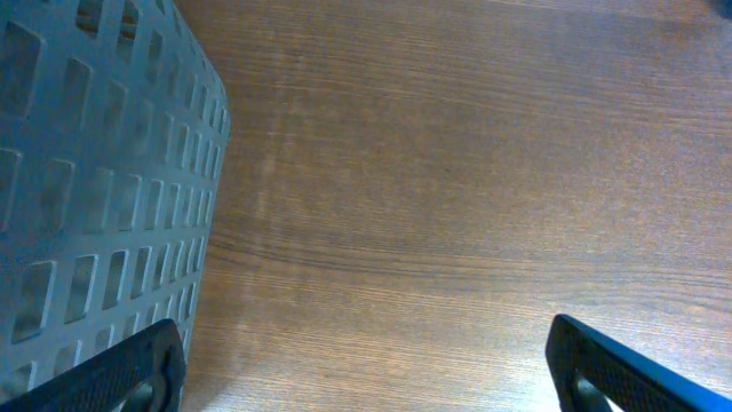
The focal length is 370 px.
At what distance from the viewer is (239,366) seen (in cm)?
33.7

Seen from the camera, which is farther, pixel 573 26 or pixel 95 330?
pixel 573 26

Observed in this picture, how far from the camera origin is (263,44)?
354 millimetres

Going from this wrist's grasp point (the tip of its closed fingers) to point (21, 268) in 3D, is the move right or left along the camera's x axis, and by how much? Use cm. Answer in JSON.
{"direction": "left", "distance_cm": 12.7}

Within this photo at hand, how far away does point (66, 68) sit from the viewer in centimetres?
14.1

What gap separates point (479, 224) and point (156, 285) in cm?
26.5

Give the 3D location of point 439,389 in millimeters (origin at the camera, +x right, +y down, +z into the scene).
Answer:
(65, 165, 335)

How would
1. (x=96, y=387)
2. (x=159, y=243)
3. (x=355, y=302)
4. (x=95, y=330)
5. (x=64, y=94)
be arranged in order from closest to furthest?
(x=96, y=387)
(x=64, y=94)
(x=95, y=330)
(x=159, y=243)
(x=355, y=302)

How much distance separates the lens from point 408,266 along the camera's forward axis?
0.341m

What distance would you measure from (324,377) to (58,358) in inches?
8.62

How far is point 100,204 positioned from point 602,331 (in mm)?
396

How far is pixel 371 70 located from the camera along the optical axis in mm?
352

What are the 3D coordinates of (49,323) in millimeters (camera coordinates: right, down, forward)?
(-133, 48, 153)

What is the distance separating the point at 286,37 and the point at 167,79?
165 mm

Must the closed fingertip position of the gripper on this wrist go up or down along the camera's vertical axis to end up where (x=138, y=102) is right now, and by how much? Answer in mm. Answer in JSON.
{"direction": "up", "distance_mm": 88}

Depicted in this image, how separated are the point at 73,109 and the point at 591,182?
383mm

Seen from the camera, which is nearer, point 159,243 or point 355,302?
point 159,243

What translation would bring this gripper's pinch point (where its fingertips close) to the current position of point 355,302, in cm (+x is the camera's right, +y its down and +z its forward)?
(-1.1, 5.4, 24.4)

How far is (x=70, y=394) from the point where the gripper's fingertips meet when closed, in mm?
59

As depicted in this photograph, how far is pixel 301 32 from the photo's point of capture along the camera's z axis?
0.354 meters

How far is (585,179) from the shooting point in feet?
1.133

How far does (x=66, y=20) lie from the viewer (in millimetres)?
137

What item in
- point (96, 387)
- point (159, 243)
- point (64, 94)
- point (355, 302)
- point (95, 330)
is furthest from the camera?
point (355, 302)

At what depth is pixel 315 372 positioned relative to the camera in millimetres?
336

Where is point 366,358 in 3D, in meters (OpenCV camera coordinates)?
(-0.001, 0.138, 0.337)

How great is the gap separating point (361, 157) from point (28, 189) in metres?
0.247

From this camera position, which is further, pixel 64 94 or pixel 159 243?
pixel 159 243
